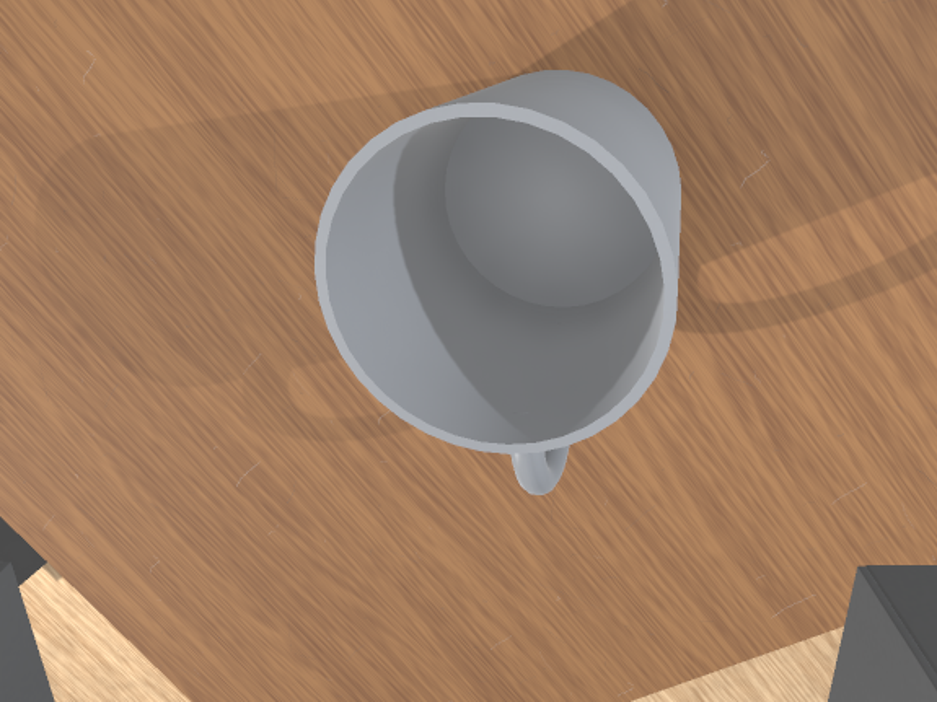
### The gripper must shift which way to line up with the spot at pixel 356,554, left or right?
left

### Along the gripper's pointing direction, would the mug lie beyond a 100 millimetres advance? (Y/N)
Y

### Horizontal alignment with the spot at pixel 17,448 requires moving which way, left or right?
left

